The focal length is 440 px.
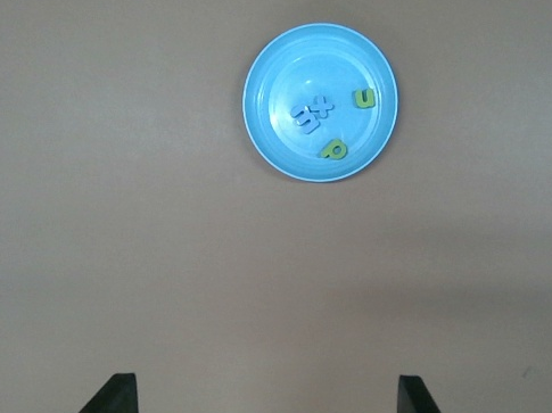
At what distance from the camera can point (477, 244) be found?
59.8cm

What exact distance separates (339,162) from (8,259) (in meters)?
0.49

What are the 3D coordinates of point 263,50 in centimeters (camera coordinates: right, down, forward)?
(-1.5, -19.8, 57.4)

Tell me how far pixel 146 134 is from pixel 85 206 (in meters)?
0.13

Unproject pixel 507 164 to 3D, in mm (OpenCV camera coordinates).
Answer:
(313, -57, 587)

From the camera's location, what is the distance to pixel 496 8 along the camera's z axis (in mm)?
571

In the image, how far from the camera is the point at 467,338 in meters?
0.61

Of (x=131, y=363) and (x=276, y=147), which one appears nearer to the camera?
(x=276, y=147)

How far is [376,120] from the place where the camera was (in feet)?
1.92

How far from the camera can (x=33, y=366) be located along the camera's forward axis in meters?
0.66

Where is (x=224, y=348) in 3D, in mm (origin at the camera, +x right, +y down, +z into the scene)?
(-75, 208, 636)

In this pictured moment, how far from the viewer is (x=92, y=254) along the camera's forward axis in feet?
2.09

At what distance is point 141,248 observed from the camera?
63.2cm

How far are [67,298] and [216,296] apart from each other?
0.22 meters

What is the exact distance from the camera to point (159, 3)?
0.60m

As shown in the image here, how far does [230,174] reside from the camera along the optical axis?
0.61m

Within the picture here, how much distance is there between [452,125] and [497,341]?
1.029ft

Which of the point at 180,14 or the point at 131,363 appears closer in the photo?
the point at 180,14

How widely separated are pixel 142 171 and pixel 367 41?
34.3 cm

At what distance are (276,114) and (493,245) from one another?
0.35 m
